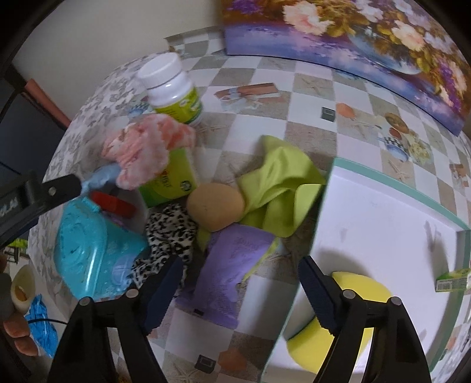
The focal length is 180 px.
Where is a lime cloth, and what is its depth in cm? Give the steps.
Position in the image: (280, 192)
Opposite edges: (247, 173), (309, 209)
Size in pixels = √((309 - 247)² + (209 - 173)²) = 72 px
Physical size ≈ 6.6 cm
Distance from the camera = focal length · physical size / size in pixels = 180 · 6.6 / 72 = 16.5 cm
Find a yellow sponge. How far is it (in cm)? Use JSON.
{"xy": [308, 347], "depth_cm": 10.7}
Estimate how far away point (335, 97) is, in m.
0.206
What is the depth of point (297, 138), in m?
0.195
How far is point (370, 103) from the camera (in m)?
0.196
